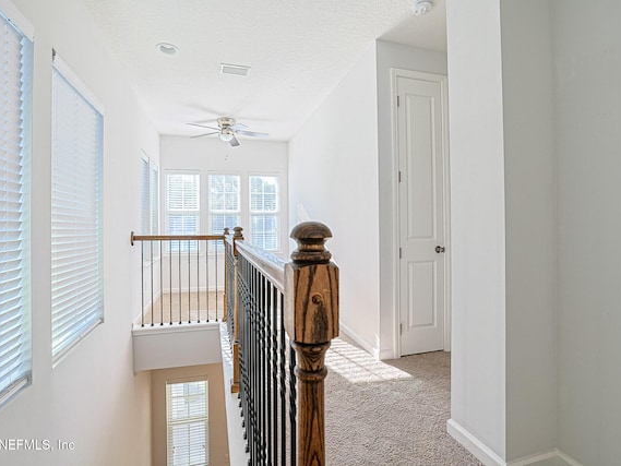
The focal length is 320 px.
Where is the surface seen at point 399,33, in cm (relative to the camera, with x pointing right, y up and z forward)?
(74, 165, 268)

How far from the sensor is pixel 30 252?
1.57 meters

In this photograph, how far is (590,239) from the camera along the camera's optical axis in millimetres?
1391

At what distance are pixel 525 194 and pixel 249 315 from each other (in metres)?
1.37

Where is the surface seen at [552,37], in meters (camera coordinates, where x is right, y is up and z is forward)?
(1.12, 0.91, 1.52)

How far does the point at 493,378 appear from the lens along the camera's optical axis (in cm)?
153

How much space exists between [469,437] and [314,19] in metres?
2.92

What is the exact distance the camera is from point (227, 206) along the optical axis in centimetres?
596

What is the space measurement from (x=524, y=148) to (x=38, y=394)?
2688 millimetres

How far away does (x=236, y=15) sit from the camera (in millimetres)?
2433

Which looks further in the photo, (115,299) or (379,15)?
(115,299)

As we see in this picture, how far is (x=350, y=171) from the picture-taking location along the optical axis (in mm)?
3317

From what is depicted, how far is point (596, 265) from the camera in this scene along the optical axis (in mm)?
1372

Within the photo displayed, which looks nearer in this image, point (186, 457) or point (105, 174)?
point (105, 174)

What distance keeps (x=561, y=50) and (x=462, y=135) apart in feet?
1.69

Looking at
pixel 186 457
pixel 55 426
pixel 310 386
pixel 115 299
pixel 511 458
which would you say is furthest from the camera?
pixel 186 457

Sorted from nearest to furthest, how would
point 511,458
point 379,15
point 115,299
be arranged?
point 511,458, point 379,15, point 115,299

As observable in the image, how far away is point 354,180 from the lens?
324 centimetres

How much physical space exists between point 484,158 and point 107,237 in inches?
116

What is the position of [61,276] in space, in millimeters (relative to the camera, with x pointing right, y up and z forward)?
(-1552, -272, 1971)

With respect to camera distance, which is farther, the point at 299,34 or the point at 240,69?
the point at 240,69

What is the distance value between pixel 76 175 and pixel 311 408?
2.37m

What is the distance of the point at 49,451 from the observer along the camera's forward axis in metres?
1.73
